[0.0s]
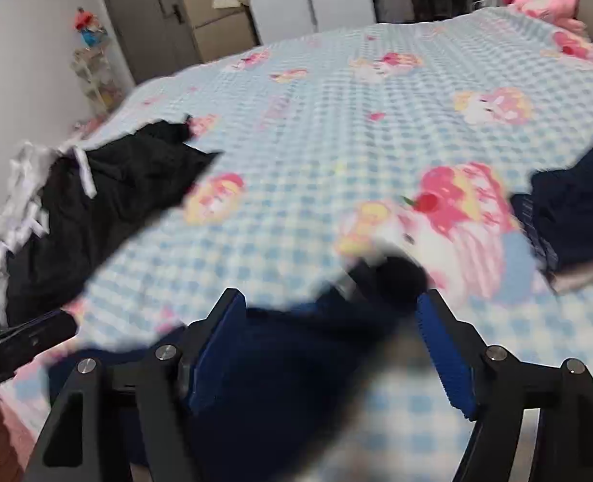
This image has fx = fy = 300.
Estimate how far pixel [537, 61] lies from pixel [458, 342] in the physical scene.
Approx. 660mm.

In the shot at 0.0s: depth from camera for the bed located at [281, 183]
Approx. 407mm.

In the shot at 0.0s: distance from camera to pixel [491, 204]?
Approx. 264mm.

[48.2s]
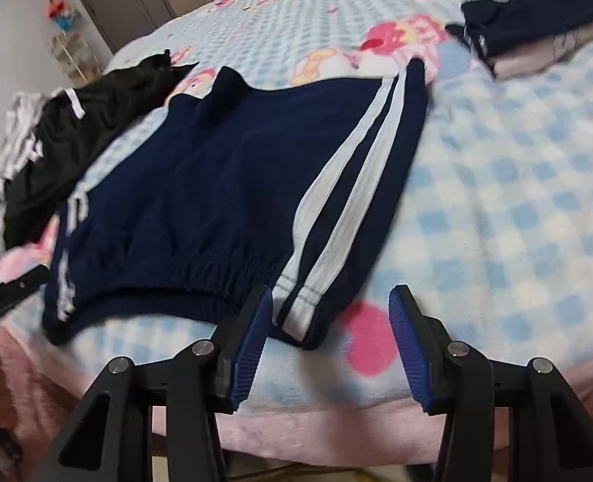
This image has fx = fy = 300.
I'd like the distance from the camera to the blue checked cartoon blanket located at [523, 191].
Approx. 123mm.

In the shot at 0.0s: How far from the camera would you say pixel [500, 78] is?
Approx. 418mm.

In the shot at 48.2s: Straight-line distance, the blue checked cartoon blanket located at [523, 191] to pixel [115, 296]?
Approx. 291mm.

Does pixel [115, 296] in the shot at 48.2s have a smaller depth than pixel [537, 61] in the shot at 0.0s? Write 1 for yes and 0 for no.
1

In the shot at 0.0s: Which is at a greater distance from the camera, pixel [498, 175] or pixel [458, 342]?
Pixel [498, 175].

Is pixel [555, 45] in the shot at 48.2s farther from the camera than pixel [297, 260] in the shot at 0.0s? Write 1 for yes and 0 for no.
0

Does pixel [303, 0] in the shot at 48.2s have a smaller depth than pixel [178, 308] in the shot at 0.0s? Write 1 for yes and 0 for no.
0

